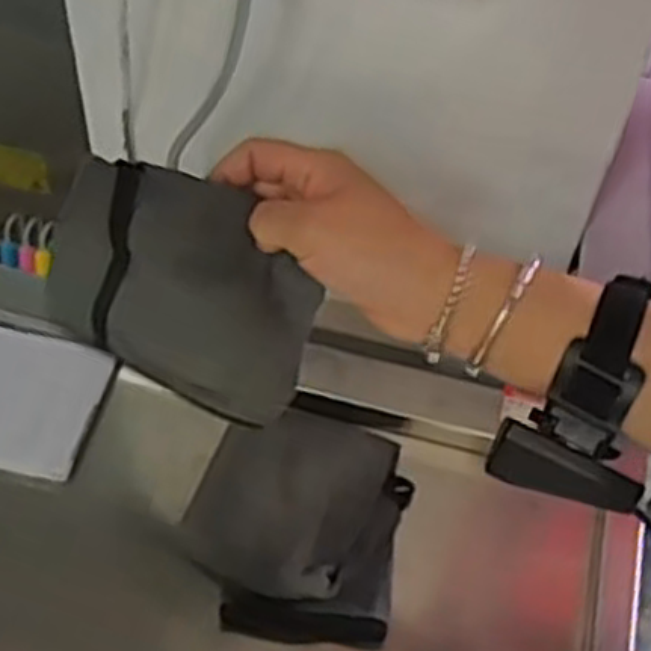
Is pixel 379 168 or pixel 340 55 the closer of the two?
pixel 340 55

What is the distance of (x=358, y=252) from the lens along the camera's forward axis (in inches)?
18.34

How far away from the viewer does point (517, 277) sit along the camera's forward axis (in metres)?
0.463

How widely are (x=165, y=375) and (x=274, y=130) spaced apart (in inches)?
7.41

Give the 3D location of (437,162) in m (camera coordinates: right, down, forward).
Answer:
(0.072, -0.104, 0.659)

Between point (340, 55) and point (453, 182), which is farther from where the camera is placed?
point (453, 182)

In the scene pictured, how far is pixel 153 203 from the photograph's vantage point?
47.2 cm

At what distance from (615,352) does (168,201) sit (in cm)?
21.0

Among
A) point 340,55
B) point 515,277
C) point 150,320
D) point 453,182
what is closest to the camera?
point 515,277

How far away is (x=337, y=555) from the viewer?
2.115 ft

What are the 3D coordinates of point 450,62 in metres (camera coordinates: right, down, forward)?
(0.072, -0.151, 0.590)

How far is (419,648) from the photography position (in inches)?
31.88

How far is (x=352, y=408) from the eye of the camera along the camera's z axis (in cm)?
70.2

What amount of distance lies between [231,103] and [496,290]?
0.267 metres

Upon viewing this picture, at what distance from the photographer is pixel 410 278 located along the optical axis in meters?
0.467

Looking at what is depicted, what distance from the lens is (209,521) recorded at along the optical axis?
63.9 cm

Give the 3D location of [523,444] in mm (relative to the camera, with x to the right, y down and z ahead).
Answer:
(93, 55, 482)

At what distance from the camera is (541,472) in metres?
0.481

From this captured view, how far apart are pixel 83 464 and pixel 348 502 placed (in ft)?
0.572

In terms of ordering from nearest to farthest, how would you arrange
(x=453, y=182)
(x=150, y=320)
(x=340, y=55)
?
(x=150, y=320)
(x=340, y=55)
(x=453, y=182)

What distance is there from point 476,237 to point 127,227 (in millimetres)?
290

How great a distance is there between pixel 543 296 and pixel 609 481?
0.093 meters

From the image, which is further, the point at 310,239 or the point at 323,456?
the point at 323,456
